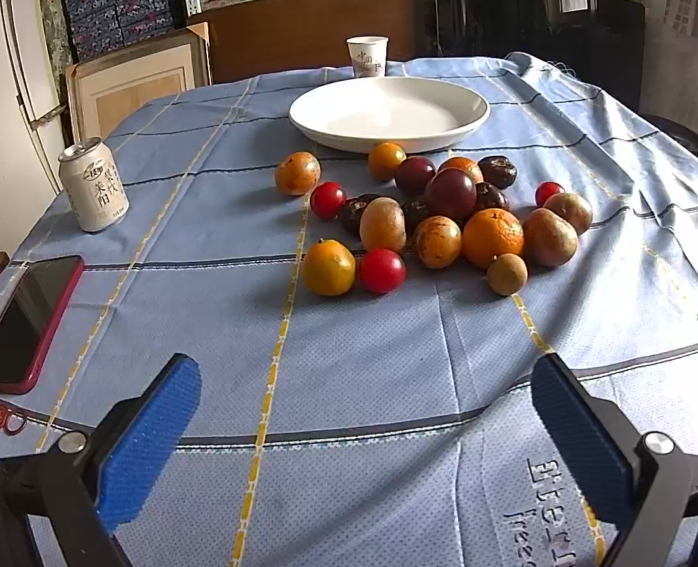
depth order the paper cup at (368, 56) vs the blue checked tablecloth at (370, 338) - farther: The paper cup.
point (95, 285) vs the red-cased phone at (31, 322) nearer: The red-cased phone at (31, 322).
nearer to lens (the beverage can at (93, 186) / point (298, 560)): Point (298, 560).
